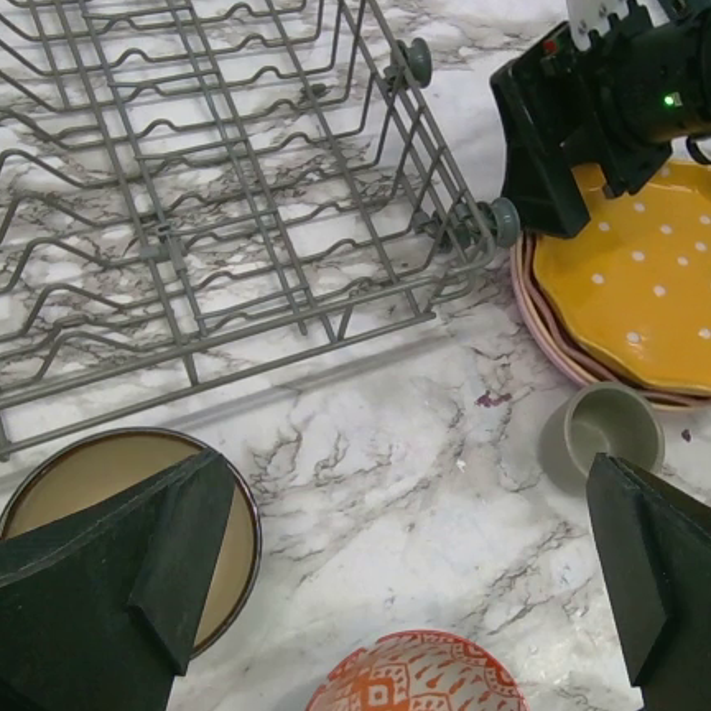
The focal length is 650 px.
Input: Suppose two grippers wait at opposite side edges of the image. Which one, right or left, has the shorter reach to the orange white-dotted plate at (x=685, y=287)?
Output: right
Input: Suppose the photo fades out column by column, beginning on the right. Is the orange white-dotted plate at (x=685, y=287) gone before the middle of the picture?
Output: yes
